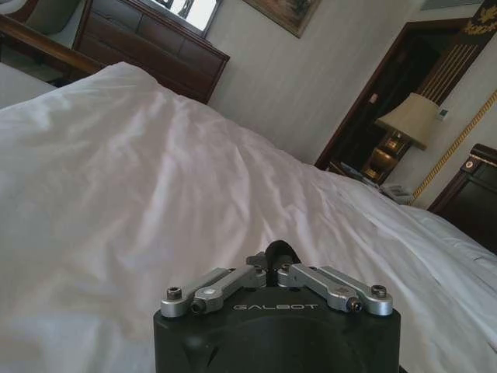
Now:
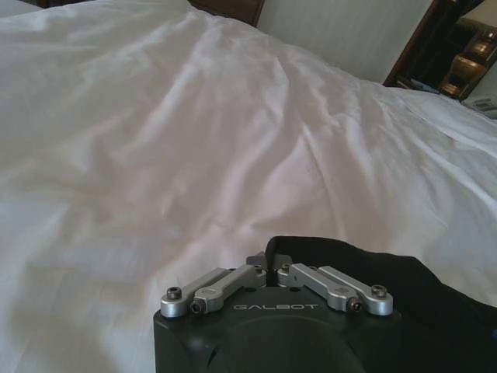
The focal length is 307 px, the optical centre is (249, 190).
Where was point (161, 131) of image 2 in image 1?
[155, 233]
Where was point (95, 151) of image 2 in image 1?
[107, 257]
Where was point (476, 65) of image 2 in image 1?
[389, 157]
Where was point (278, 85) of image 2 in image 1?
[241, 178]
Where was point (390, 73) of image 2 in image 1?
[323, 151]
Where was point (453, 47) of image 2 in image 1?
[372, 137]
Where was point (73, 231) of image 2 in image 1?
[107, 343]
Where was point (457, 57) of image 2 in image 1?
[375, 149]
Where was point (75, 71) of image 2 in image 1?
[81, 172]
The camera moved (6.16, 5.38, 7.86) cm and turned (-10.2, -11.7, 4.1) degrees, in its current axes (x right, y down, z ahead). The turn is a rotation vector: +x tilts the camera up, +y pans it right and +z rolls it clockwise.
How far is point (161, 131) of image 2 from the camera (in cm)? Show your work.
In image 1: (155, 233)
Lens distortion: small
Without the rotation = (155, 233) rotated by (10.2, 11.7, -4.1) degrees = (222, 181)
Parallax in x = 222 - 161 = 61 px
Pixels from centre = 222 - 249 = -27 px
Depth = (focal length * move right - pixels from centre * move ahead) / parallax = (307 * 6.16 - (-27) * 7.86) / 61 = (1891.12 - (-212.22)) / 61 = 2103.34 / 61 = 34.5 cm
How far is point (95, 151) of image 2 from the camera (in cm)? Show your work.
In image 1: (107, 257)
Lens distortion: small
Without the rotation = (107, 257) rotated by (10.2, 11.7, -4.1) degrees = (183, 206)
Parallax in x = 183 - 95 = 88 px
Pixels from centre = 183 - 249 = -66 px
Depth = (focal length * move right - pixels from centre * move ahead) / parallax = (307 * 6.16 - (-66) * 7.86) / 88 = (1891.12 - (-518.76)) / 88 = 2409.88 / 88 = 27.4 cm
